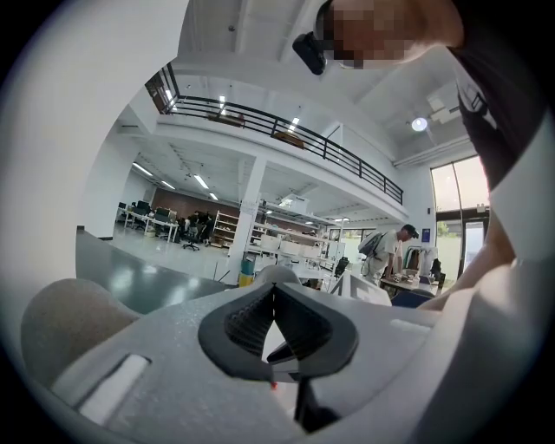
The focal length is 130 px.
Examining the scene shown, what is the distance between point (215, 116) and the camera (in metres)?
2.432

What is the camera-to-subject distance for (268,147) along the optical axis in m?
2.384

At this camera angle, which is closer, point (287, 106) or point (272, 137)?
point (272, 137)

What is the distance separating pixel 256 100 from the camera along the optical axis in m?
4.395

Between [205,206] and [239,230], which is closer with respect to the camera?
[239,230]

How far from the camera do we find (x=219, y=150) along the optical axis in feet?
7.556

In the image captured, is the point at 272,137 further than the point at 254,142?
Yes

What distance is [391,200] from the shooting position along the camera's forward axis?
10.822ft

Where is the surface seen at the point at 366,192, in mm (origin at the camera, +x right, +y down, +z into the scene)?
(2422, -739, 3067)

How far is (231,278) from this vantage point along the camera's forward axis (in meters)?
2.067

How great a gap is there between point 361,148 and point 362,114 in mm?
1573

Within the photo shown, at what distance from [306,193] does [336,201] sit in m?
1.451

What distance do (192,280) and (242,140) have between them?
264.2 centimetres

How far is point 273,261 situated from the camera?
9.297ft

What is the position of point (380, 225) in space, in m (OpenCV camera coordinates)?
(4.558, 0.201, 4.844)

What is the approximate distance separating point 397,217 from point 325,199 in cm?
261.8

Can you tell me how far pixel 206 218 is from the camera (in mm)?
5798

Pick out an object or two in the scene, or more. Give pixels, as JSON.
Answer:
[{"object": "dark railing", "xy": [286, 129]}, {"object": "person", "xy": [395, 247]}]
